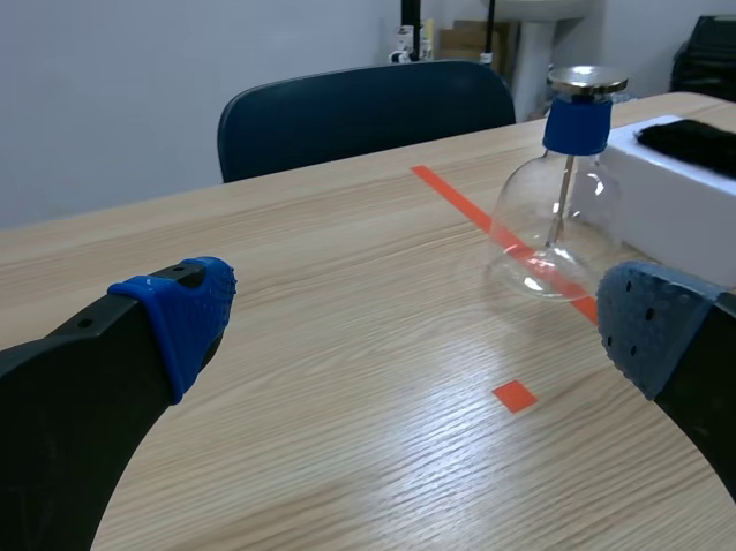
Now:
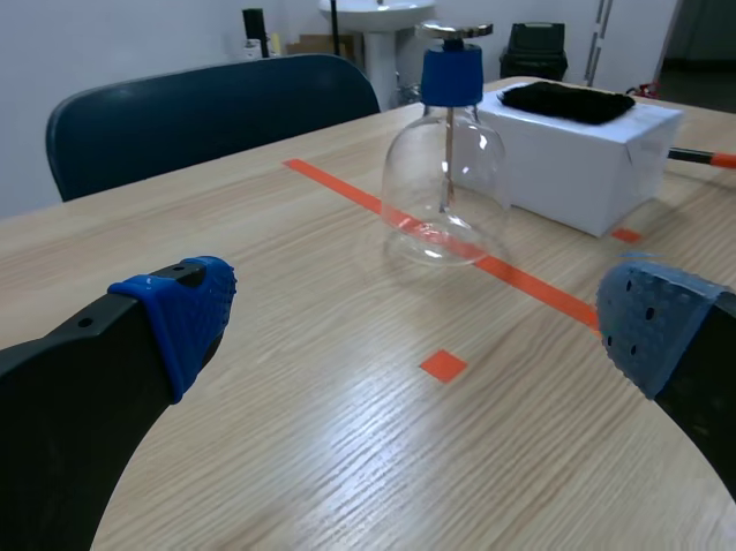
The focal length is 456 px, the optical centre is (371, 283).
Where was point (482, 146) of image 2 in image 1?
[598, 193]
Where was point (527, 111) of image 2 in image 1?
[663, 152]
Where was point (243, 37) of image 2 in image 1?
[398, 23]
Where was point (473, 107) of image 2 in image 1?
[596, 155]
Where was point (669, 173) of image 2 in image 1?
out of view
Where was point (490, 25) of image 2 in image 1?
[624, 80]
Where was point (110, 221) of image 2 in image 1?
[257, 206]
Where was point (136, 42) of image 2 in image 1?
[301, 27]
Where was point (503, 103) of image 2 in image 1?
[638, 140]
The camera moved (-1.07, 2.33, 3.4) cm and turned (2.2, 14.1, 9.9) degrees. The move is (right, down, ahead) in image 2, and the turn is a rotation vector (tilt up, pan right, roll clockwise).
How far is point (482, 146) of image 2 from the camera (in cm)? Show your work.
Same point in image 1: (598, 193)
Lens distortion: small
Corrected for the turn = (598, 193) rotated by (-2.2, -14.1, -9.9) degrees = (455, 192)
Disparity in y = 192 - 146 = 46 px
Pixels from centre = 192 - 283 = -91 px
Depth = (focal length × move down - pixels from centre × move ahead) / disparity = (456 × 2.33 - (-91) × 3.4) / 46 = (1062.48 - (-309.4)) / 46 = 1371.88 / 46 = 29.8 cm
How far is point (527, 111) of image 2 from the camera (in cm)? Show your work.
Same point in image 1: (663, 152)
Lens distortion: small
Corrected for the turn = (663, 152) rotated by (-2.2, -14.1, -9.9) degrees = (501, 150)
Disparity in y = 150 - 111 = 39 px
Pixels from centre = 150 - 283 = -133 px
Depth = (focal length × move down - pixels from centre × move ahead) / disparity = (456 × 2.33 - (-133) × 3.4) / 39 = (1062.48 - (-452.2)) / 39 = 1514.68 / 39 = 38.8 cm
